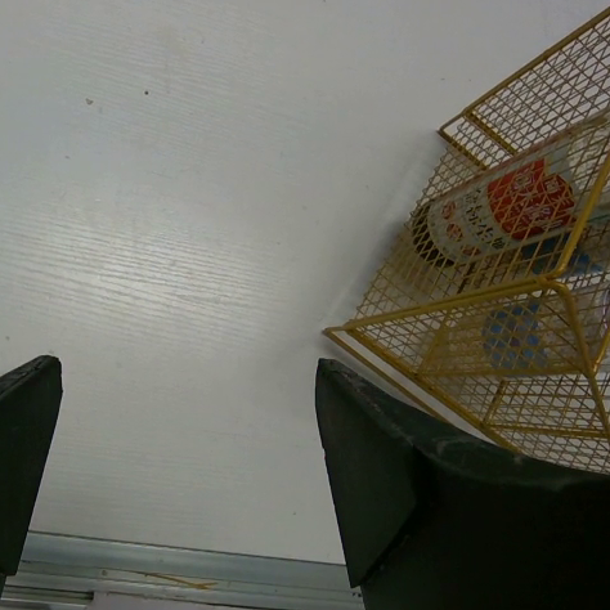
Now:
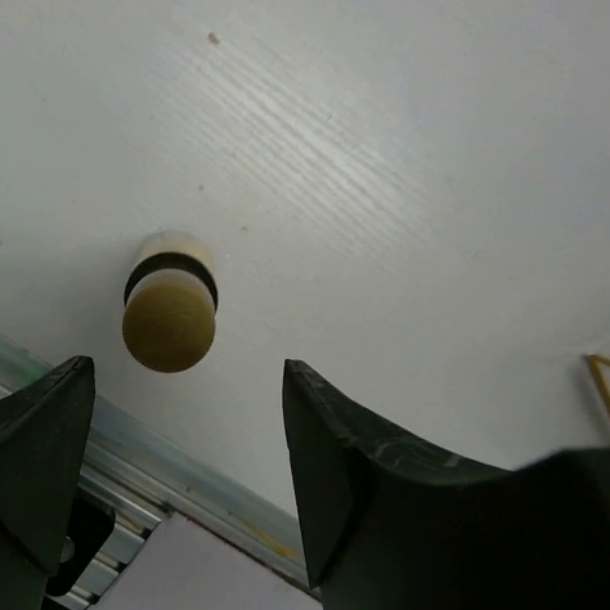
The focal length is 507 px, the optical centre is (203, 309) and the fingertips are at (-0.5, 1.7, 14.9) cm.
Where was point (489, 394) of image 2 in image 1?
[279, 384]
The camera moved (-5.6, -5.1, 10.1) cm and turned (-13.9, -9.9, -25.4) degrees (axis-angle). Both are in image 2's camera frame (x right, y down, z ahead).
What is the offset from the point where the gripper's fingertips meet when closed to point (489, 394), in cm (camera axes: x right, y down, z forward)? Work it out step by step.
Same point in image 1: (279, 384)
Lens distortion: small
Without the rotation = (279, 384) rotated by (13.9, 9.9, 25.4) degrees = (354, 310)
Disparity in x = 354 − 489 = -135 px
Pixels from centre = 354 − 203 = 151 px
Depth = (focal length × move right − pixels from centre × move ahead) ÷ disparity = (507 × (-5.6) − 151 × 10.1) ÷ (-135) = (-2839.2 − 1525.1) ÷ (-135) = -4364.3 ÷ (-135) = 32.3 cm
Right of the camera ≈ 18.4 cm
Down from the camera ≈ 5.5 cm
Offset = (right, down, depth) − fingertips = (18.4, 5.5, 32.3) − (-0.5, 1.7, 14.9) = (18.9, 3.8, 17.4) cm
Would the fingertips close on that exact spot? no
